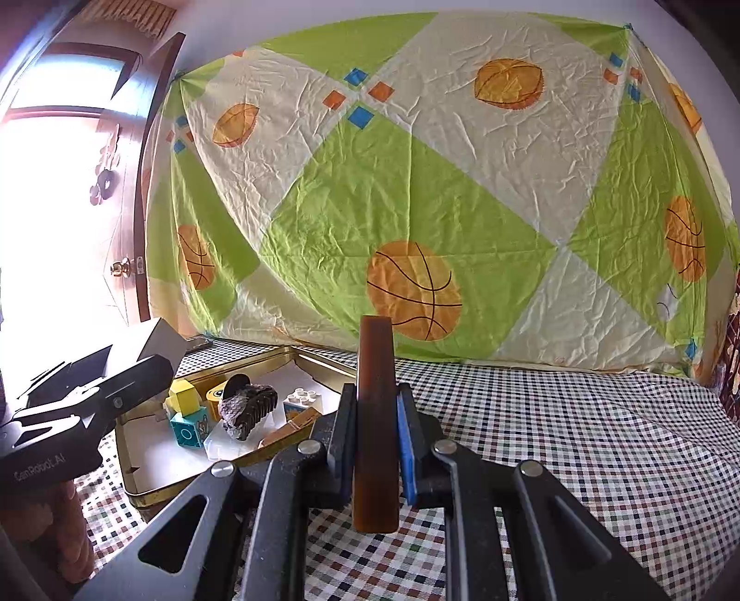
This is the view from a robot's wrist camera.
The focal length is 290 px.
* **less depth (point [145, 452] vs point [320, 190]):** Point [145, 452]
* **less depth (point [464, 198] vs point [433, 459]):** Point [433, 459]
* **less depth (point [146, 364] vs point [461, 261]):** Point [146, 364]
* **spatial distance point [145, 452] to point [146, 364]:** 204 mm
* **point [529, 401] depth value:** 336 mm
